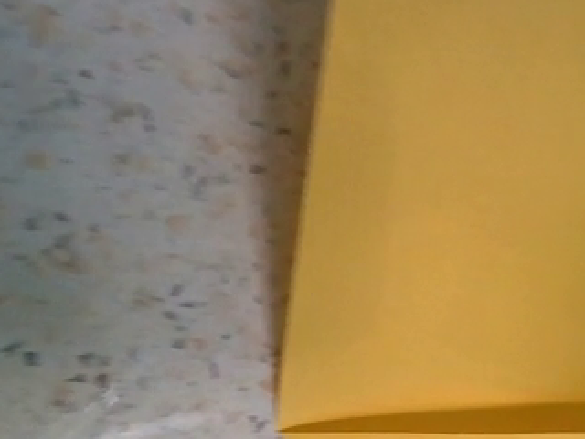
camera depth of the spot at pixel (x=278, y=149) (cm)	13.4
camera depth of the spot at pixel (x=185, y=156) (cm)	12.3
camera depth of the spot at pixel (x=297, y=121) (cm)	13.6
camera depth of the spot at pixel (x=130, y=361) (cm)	12.1
